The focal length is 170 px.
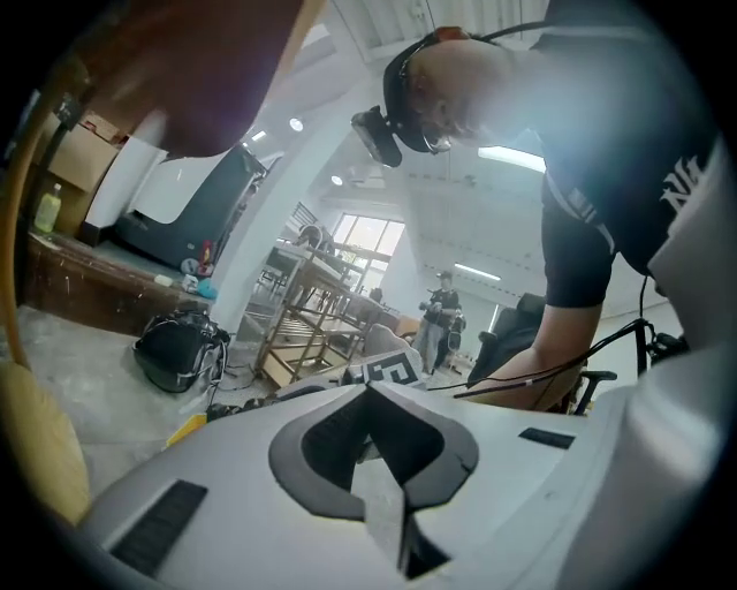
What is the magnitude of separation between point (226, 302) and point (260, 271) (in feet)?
0.953

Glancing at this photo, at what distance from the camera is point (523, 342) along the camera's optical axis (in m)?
0.779

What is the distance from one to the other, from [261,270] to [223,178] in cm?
75.4

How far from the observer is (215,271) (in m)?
0.897

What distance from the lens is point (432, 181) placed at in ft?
7.846

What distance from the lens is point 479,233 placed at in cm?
300.6

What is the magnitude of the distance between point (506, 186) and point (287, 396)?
3.030 metres

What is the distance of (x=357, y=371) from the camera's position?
7.68 inches

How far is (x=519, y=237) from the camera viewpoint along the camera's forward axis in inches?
98.25

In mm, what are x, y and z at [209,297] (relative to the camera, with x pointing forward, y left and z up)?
(778, 889, -13)

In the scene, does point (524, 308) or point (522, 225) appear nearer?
point (524, 308)

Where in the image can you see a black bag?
(179, 346)

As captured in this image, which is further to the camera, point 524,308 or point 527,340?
point 524,308

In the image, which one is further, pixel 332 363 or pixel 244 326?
pixel 332 363

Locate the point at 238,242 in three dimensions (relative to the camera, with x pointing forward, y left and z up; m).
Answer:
(0.861, 0.752, 0.311)

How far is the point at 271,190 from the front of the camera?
2.898ft

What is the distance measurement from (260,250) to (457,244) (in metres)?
4.024

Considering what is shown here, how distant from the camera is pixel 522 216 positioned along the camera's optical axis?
2063 millimetres
